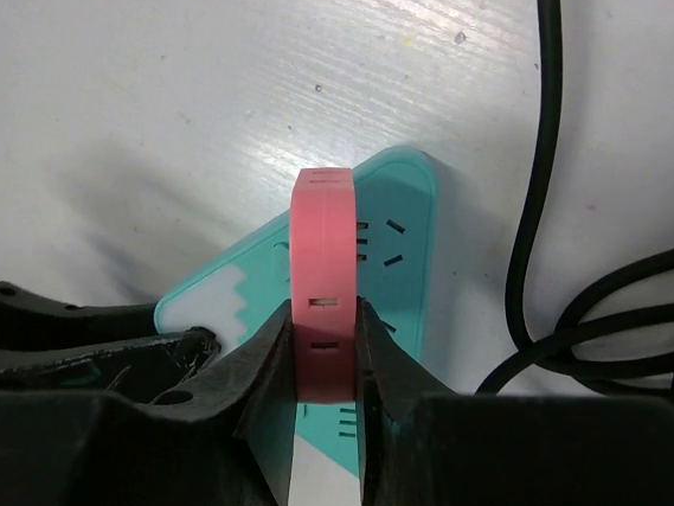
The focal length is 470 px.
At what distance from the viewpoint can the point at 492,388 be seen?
0.595 feet

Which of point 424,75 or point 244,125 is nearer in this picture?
point 424,75

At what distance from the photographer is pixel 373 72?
194mm

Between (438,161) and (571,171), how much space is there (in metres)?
0.051

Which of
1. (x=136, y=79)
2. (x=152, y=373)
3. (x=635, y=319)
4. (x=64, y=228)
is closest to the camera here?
(x=635, y=319)

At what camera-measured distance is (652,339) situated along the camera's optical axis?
179mm

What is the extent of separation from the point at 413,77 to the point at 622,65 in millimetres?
74

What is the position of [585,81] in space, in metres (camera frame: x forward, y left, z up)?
(0.164, -0.089, 0.062)

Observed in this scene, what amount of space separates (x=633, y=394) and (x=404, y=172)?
126 mm

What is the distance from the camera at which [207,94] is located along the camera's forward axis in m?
0.229

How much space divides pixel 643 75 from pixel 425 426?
0.573 feet

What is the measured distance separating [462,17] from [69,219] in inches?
10.20

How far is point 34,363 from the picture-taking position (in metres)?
0.188

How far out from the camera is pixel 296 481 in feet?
0.257

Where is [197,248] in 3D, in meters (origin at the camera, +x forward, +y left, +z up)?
(0.260, 0.078, 0.003)

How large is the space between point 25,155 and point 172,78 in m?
0.133

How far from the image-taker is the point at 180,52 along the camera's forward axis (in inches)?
9.00

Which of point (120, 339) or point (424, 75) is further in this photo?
point (120, 339)

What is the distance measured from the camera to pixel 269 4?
0.204 metres

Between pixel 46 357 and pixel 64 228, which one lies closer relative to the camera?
pixel 46 357

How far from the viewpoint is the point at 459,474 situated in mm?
30

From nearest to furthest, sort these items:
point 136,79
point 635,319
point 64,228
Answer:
point 635,319 < point 136,79 < point 64,228

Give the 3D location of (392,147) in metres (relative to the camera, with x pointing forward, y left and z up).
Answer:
(0.197, -0.024, 0.045)
